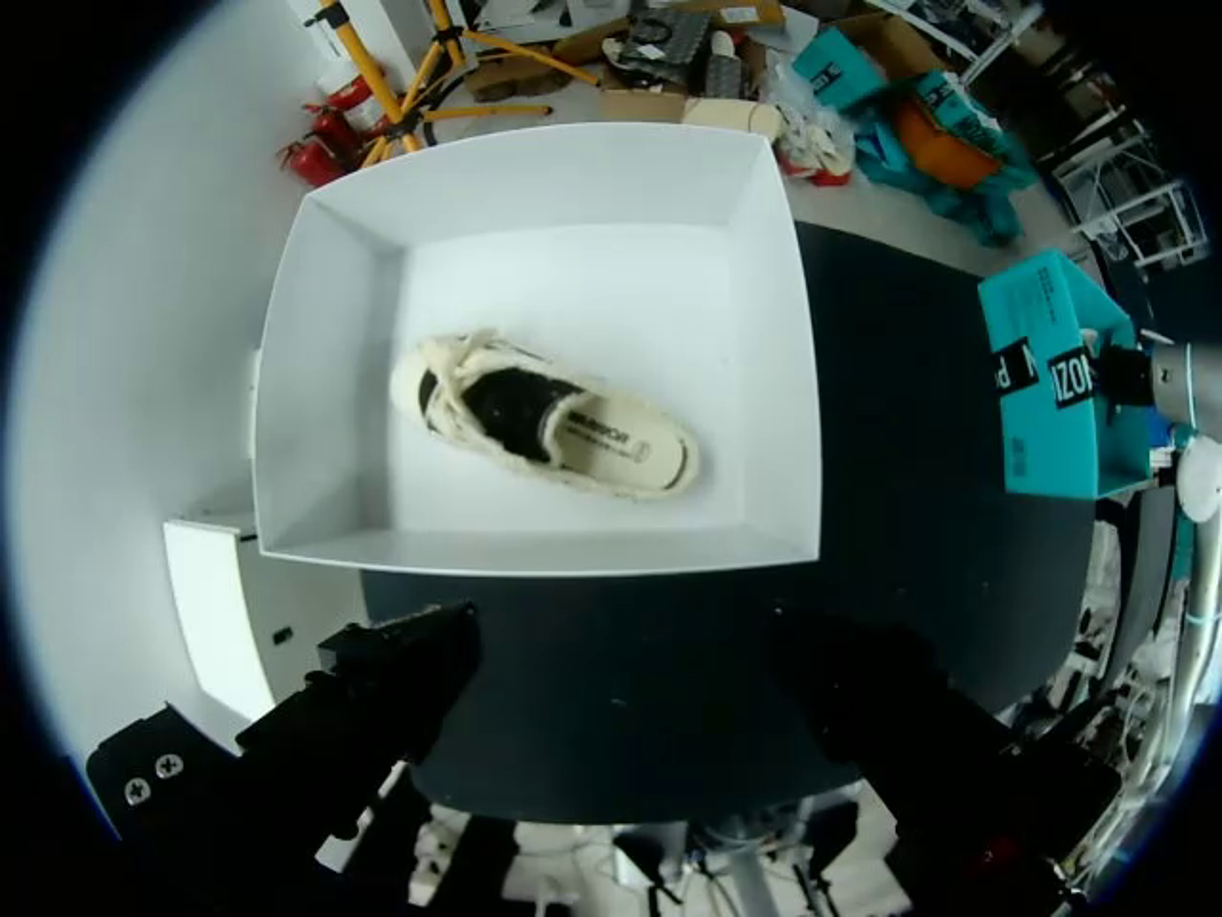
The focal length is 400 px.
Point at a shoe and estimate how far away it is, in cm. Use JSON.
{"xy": [493, 400], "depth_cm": 28.2}
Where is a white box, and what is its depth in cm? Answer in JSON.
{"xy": [625, 249], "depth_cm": 33.9}
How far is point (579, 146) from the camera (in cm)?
22.5
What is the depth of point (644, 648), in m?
0.345
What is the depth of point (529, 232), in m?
0.337
